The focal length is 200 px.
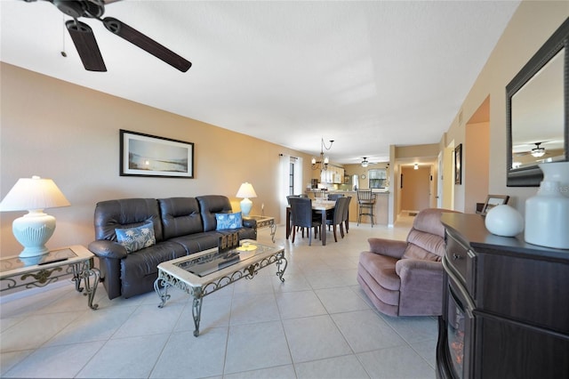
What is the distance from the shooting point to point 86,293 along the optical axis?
2.00 meters

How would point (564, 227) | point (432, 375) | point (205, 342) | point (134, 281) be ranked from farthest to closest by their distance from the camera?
point (134, 281)
point (205, 342)
point (432, 375)
point (564, 227)

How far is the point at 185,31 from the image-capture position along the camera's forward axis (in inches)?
65.4

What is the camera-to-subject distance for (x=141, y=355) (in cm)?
141

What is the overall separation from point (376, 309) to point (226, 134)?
4008 millimetres

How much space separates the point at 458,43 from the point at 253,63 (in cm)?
182

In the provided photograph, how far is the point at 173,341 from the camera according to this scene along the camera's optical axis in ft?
5.06

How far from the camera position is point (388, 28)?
5.24 feet

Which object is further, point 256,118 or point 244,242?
point 256,118

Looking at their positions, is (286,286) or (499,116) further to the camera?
(286,286)

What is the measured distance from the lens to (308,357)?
1.42 m

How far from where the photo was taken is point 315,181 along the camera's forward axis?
8.06 metres

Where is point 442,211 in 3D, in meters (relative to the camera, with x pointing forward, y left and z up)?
(2.11, -1.64, -0.23)

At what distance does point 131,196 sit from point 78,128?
40.0 inches

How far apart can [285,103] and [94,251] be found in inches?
113

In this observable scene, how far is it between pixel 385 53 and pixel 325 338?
2.52m

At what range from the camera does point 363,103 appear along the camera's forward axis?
3.02 meters

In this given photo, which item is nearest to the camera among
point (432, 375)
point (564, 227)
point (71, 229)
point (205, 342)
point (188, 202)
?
point (564, 227)

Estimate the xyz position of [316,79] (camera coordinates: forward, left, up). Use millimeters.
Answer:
(2342, -373, 1261)

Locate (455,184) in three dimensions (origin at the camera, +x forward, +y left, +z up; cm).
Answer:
(337, -283, 8)

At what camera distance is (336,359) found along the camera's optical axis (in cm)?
139

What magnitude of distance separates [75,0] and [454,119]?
15.6 feet

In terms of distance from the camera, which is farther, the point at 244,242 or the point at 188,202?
the point at 188,202
